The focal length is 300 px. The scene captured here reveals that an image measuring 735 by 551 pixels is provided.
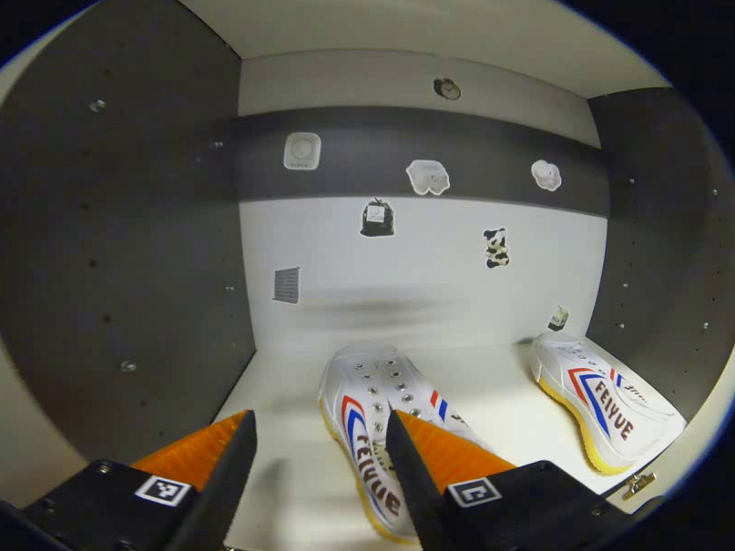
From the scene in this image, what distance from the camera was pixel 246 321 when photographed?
0.29 meters

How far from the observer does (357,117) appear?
9.33 inches

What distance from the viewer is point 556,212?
0.28m

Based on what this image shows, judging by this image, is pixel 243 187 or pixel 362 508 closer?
pixel 362 508

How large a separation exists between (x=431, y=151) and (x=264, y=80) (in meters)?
0.18

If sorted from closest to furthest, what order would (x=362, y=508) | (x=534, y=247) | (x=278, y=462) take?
(x=362, y=508), (x=278, y=462), (x=534, y=247)

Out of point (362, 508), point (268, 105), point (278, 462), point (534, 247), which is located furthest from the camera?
point (534, 247)

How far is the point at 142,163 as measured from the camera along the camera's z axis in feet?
0.39

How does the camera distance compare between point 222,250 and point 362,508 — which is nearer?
point 362,508

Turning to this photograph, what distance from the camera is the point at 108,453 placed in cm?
7.1

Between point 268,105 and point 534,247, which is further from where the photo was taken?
point 534,247

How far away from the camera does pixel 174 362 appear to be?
15.5cm

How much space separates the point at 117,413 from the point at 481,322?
1.163ft

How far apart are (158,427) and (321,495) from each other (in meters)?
0.12

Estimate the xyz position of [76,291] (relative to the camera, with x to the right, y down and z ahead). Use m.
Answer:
(-0.123, 0.005, 0.077)

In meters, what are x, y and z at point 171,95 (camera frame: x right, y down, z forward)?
(-0.126, -0.148, 0.128)

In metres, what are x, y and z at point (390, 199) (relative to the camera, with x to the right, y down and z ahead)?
(0.023, -0.081, 0.268)

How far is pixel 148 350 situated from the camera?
0.13m

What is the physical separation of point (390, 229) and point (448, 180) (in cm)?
8.1

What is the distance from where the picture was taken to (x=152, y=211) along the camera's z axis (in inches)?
5.35

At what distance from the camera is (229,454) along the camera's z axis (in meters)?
0.08

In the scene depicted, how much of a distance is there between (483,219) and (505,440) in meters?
0.23

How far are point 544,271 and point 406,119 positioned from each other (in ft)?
0.80
